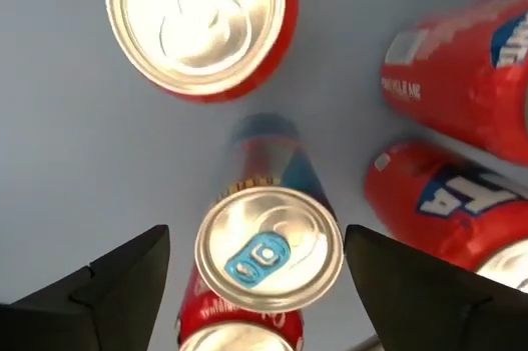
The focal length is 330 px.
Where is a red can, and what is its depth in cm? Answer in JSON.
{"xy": [194, 40], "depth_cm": 10.1}
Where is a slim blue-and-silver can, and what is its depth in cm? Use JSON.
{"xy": [270, 260], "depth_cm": 11.8}
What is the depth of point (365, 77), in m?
0.217
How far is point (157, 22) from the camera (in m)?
0.098
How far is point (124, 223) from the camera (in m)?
0.275
